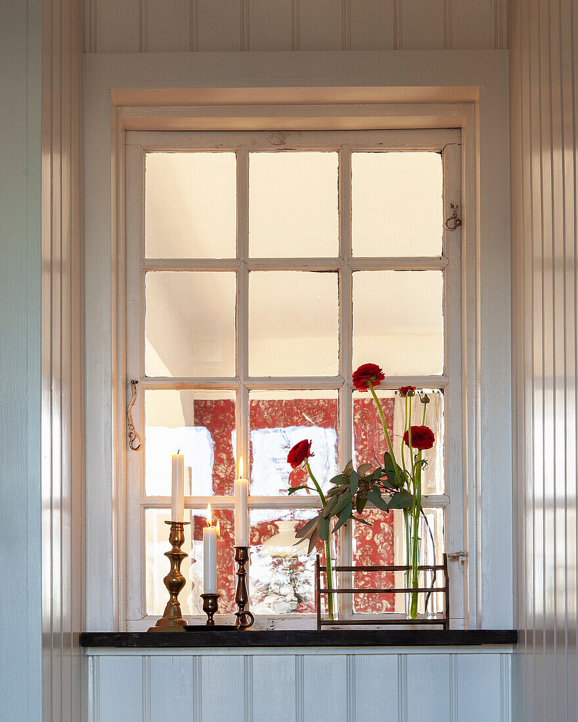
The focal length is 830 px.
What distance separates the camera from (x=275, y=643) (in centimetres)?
191

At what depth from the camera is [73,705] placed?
5.99 feet

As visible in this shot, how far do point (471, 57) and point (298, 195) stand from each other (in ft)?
1.82

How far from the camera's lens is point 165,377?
219 cm

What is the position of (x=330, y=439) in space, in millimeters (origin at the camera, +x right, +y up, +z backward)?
(110, -207, -2191)

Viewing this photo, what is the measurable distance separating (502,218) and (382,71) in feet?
1.53

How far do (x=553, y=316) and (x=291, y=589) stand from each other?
39.1 inches

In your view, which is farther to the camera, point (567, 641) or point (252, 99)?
point (252, 99)

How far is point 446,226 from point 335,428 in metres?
0.61

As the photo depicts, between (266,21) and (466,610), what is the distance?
1560mm

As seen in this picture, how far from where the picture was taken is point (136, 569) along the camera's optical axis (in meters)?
2.14

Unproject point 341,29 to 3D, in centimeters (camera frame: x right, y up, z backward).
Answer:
(13, 83, -208)

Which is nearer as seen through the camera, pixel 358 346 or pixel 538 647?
pixel 538 647

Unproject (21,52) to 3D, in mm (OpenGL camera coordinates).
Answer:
(-537, 620, -1669)

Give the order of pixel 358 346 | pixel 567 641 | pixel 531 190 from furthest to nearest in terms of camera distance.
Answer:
pixel 358 346, pixel 531 190, pixel 567 641

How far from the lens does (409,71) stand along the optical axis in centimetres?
206

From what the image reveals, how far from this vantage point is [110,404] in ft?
6.59

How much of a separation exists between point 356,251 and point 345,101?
386mm

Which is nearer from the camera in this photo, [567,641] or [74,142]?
[567,641]

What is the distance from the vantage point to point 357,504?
2.04 metres

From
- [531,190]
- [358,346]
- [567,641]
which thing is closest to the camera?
[567,641]

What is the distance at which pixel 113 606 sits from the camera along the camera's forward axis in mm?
2008

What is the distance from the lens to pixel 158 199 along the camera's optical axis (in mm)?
2232
